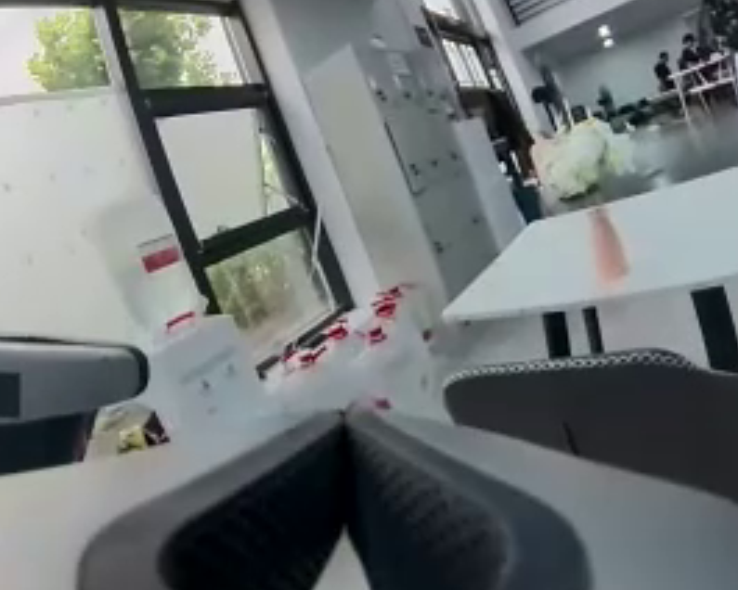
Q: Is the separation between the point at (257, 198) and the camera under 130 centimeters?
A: nope
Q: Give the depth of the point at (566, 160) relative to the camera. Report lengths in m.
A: 0.608 meters
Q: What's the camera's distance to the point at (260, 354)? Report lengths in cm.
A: 229.6 centimeters
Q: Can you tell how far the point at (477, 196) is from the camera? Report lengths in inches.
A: 109.7 inches
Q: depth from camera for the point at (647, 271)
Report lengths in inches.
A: 28.0 inches
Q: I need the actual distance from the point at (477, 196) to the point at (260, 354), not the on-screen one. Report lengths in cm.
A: 174.7 centimeters
